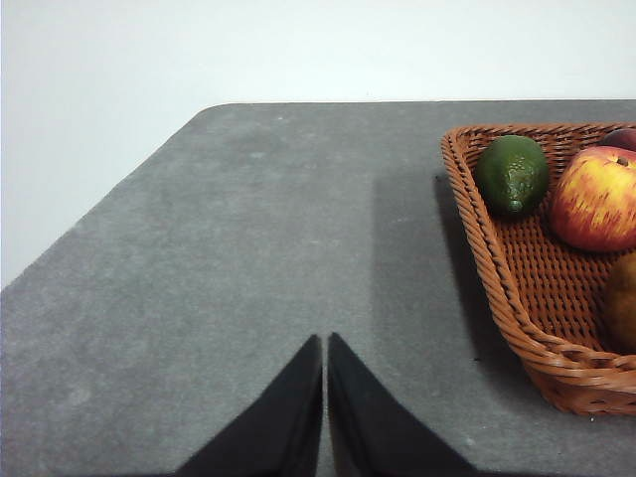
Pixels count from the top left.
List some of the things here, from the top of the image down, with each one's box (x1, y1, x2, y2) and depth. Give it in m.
brown wicker basket: [441, 123, 636, 414], 0.296 m
green avocado: [474, 135, 550, 219], 0.348 m
red yellow apple: [550, 146, 636, 251], 0.300 m

